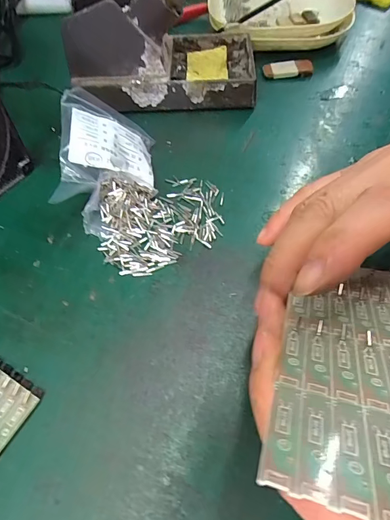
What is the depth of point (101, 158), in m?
0.230
